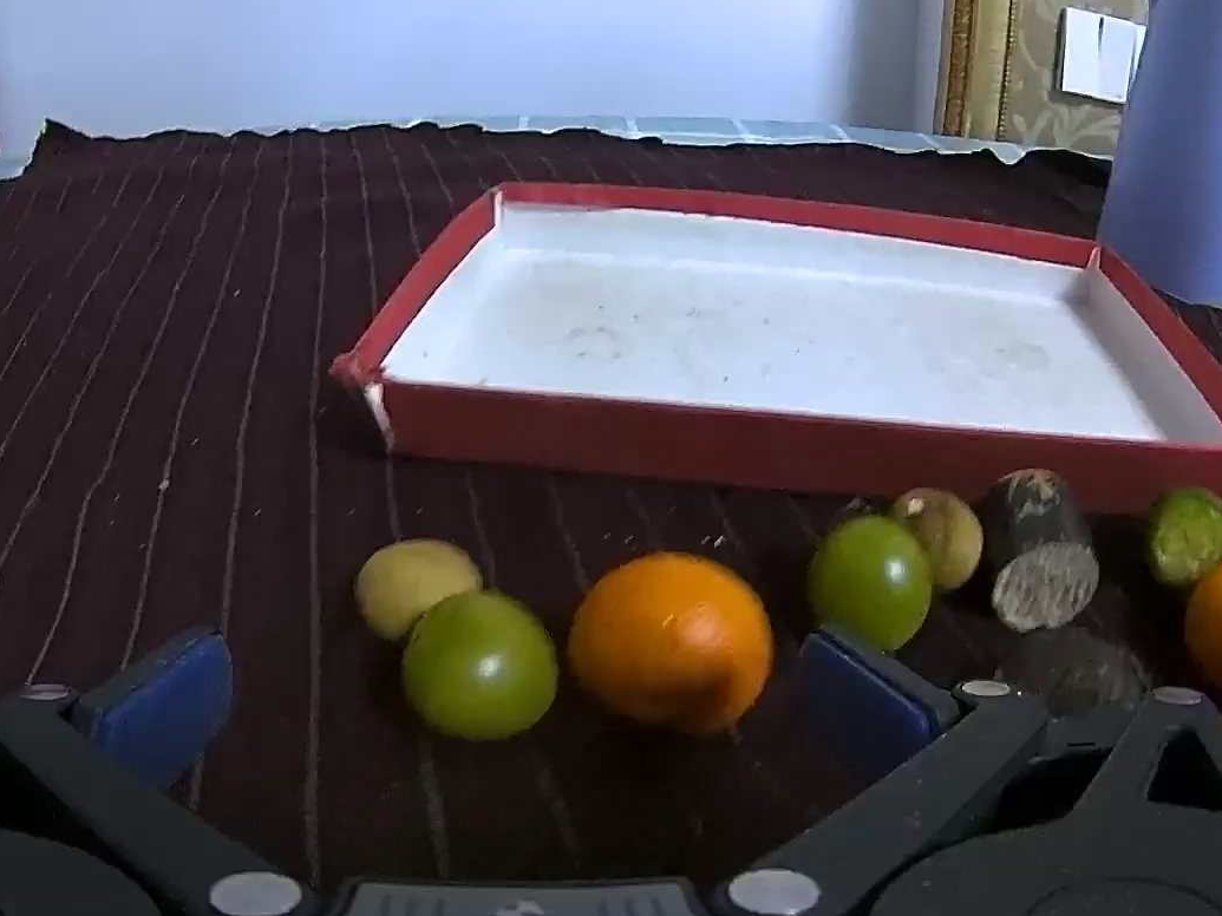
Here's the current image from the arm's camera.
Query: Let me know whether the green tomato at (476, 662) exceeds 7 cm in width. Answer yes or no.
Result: No.
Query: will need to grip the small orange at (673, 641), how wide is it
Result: Approximately 4.5 cm.
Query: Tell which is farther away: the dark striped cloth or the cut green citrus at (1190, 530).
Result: The dark striped cloth.
